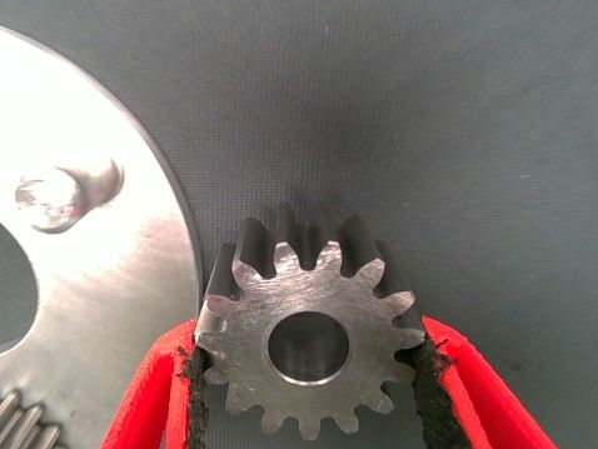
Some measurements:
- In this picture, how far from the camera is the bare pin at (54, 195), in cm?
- Around 9.1 cm.
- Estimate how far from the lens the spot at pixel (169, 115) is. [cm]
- 11.9 cm from the camera.
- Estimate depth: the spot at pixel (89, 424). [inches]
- The depth is 5.5 in.
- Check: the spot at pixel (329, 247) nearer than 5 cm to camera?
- No.
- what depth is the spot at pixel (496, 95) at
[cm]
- Maybe 12.1 cm.
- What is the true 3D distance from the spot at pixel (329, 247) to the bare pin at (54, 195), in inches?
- About 2.2 in, straight-line.
